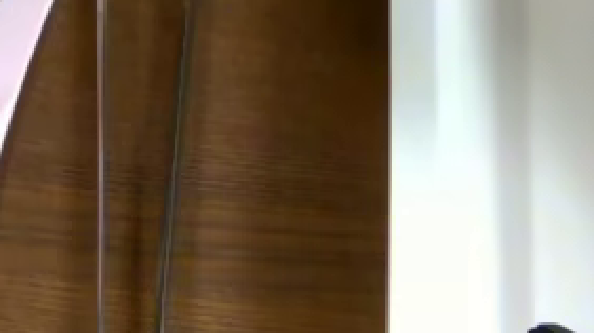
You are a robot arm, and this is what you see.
- does the spot at [218, 323] exceed 7 inches in distance from the camera
- yes
- Is the spot at [538, 319] set back farther from the camera than the spot at [418, 201]?
- yes
- Where along the depth axis is the spot at [308, 159], counting from the camera? Say it as you would aloud.
- eleven inches
- the camera and the spot at [266, 66] more than 8 inches apart?
- yes
- I need to know if the spot at [304, 205] is closer than 23 inches to the camera.
- yes
